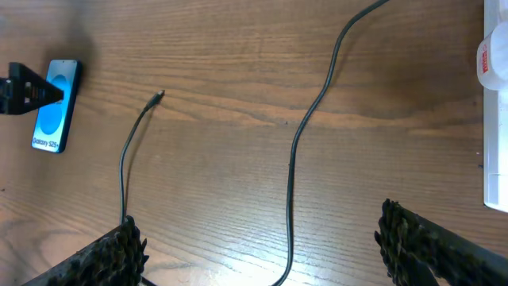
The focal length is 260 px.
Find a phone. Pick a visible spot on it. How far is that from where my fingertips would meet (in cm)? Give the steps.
Where the fingertips would meet: pixel (251, 236), depth ~ 9.5 cm
Phone: pixel (64, 71), depth ~ 41.9 cm
Forward = object depth - fingertip depth = 41.9 - 9.5 = 32.4 cm
Right of the fingertips ~ -30.7 cm
Down from the fingertips ~ -15.1 cm
Straight-line distance = sqrt(forward**2 + right**2 + down**2) = sqrt(32.4**2 + (-30.7)**2 + (-15.1)**2) = 47.1 cm
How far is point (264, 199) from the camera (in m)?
0.29
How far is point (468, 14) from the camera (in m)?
0.25
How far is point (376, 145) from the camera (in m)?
0.26
